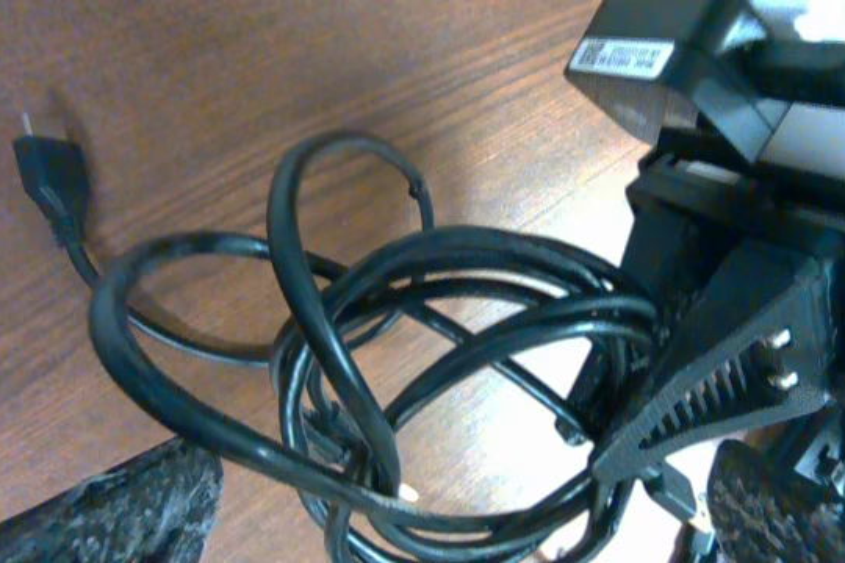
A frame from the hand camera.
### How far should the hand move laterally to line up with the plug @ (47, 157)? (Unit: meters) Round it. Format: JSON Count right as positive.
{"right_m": -0.16}

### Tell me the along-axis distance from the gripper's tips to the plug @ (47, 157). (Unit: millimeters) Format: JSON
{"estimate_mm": 123}

